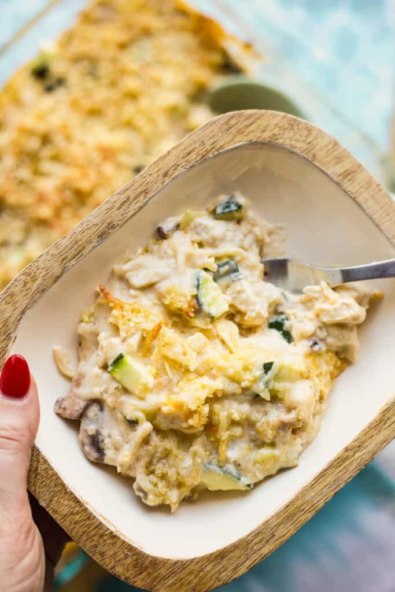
Operator: Estimate the camera's range to the green blurred object at (248, 96). In meters, please. Roughly is fine.
Robot: 0.64 m
Operator: Estimate the camera's range to the serving of casserole at (206, 358). In meters, please. Roughly is fine.
Robot: 0.45 m
Operator: Estimate the camera's range to the zucchini piece at (223, 478). In meters, please. Roughly is fine.
Robot: 0.46 m
